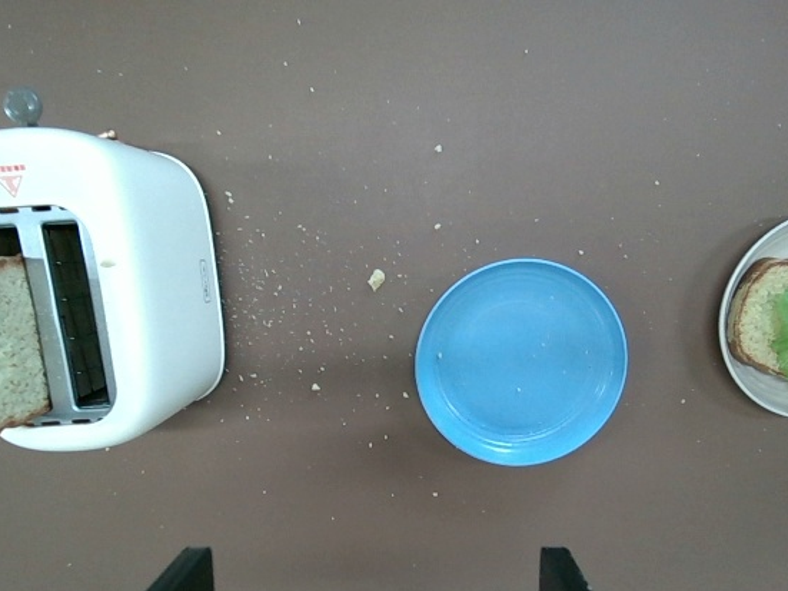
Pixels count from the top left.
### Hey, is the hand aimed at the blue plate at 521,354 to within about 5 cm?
No

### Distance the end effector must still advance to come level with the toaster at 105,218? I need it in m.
~0.207 m

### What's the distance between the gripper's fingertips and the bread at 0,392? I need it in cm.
~31.0 cm

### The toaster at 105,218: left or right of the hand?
Left

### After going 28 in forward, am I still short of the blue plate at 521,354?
No

